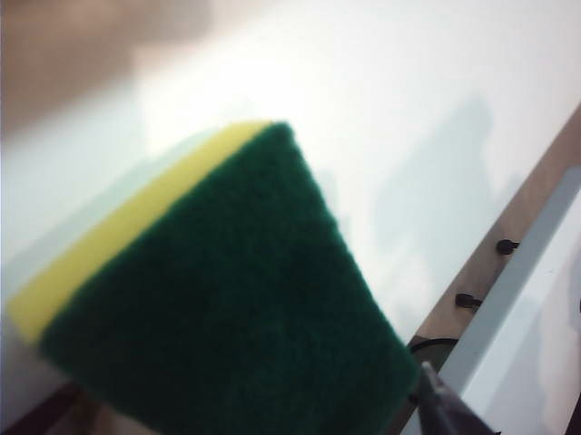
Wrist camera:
The forward distance from the fingertips along the gripper's axis to the sponge near (212,310) is 0.009 m.
The gripper is lined up with the sponge near (212,310) once it moves 0.011 m left and 0.014 m up.
